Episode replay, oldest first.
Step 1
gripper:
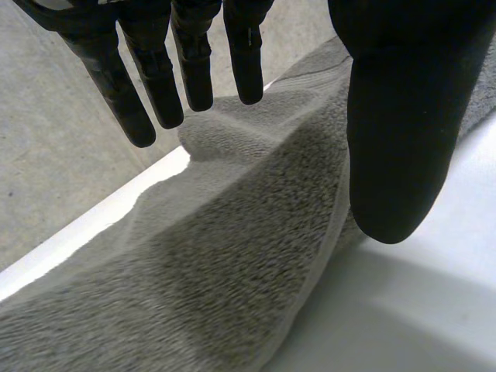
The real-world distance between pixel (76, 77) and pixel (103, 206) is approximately 10 in.
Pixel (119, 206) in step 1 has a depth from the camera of 21 in.
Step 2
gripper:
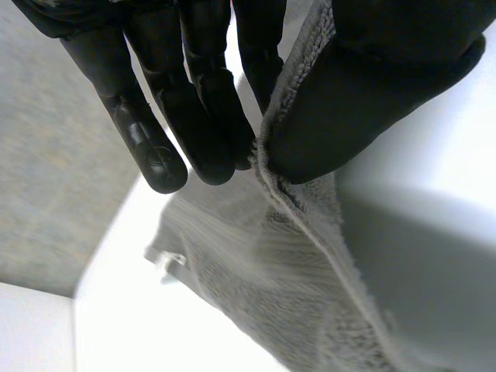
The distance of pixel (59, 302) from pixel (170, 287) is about 15 in.
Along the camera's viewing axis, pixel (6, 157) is 21 in out.
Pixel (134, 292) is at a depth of 18 in.
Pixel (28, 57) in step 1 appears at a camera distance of 20 in.
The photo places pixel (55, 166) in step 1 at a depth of 22 in.
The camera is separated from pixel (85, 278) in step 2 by 25 in.
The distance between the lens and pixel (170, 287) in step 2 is 15 in.
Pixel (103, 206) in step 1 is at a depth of 22 in.
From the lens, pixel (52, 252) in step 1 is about 19 in away.
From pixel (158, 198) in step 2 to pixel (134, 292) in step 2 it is 7 in.
